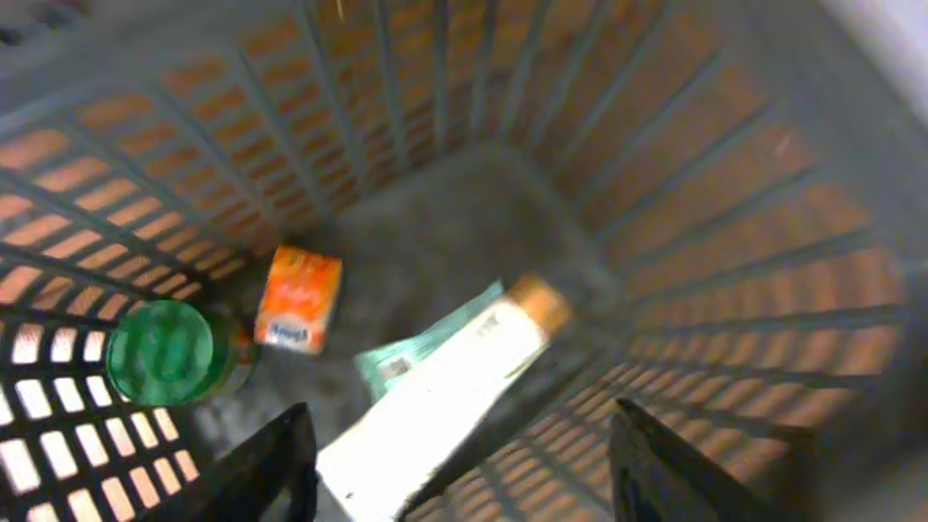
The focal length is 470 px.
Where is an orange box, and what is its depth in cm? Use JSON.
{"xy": [305, 277], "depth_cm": 36.4}
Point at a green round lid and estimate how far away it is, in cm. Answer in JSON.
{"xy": [163, 354], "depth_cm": 29.3}
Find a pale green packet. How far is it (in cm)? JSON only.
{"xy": [384, 363], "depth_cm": 36.1}
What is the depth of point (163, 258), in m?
0.307
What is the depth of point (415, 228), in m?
0.407
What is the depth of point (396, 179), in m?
0.398
